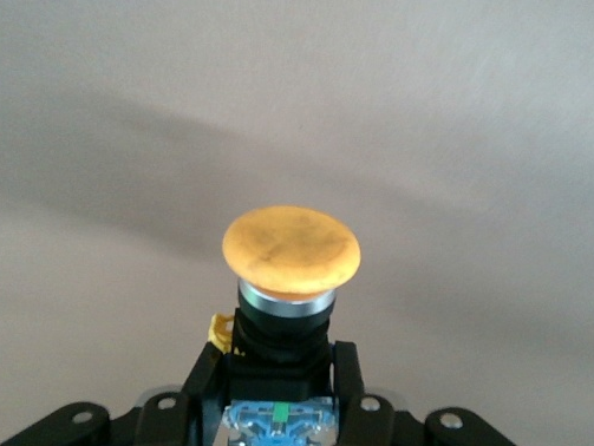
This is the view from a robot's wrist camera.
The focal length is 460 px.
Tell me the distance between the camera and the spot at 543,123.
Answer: roughly 10.1in
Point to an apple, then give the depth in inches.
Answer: not in frame
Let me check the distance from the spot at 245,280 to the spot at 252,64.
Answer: roughly 5.9in
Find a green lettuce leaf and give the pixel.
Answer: can't see any green lettuce leaf
